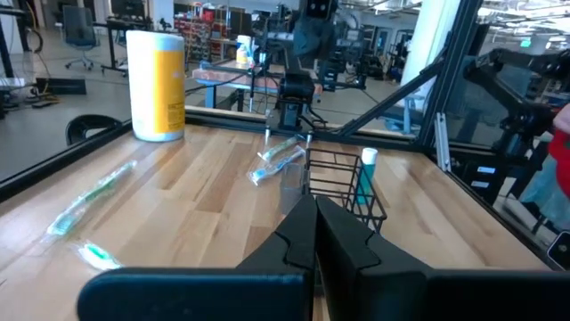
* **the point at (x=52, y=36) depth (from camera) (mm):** 4232
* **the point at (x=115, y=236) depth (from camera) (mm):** 367
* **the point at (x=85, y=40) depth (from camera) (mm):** 4203
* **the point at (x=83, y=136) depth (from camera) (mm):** 624
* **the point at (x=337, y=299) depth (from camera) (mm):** 75
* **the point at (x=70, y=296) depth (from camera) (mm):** 282
